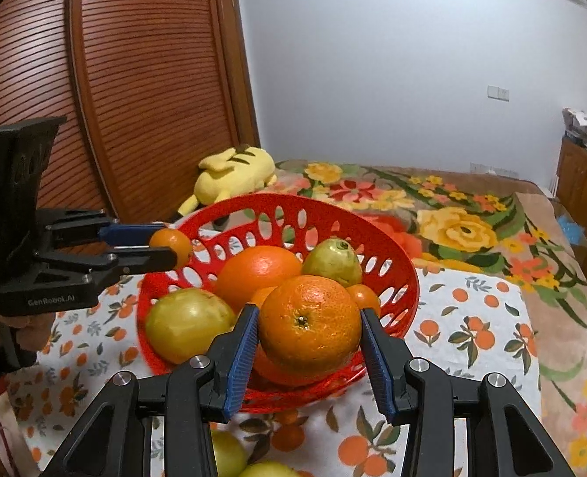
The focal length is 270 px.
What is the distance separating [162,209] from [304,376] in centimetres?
102.2

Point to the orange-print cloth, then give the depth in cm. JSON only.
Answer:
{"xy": [469, 328], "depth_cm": 23.2}

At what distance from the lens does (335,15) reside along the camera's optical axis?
1437mm

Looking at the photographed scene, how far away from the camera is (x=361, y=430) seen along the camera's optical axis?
0.573ft

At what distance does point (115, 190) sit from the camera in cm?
76.3

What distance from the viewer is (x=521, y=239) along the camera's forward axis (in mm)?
704

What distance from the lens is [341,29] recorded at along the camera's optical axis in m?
1.492

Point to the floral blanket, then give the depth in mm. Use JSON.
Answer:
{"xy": [469, 223], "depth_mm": 838}

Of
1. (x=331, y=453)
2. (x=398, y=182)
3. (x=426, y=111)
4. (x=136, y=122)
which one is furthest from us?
(x=426, y=111)

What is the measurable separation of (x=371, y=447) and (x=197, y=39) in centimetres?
136.1

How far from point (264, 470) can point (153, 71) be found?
113.0 centimetres

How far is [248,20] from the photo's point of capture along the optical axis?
1.681 m

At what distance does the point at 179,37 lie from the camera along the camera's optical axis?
31.88 inches

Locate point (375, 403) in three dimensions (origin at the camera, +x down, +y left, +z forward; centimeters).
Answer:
(14.2, -6.8, 19.3)

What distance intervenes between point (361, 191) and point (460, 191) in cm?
45.9

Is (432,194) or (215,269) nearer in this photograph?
(215,269)

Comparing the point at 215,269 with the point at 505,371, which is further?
the point at 215,269

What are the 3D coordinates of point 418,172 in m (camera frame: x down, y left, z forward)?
(-0.334, -0.618, 1.217)

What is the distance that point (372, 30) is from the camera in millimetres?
1415
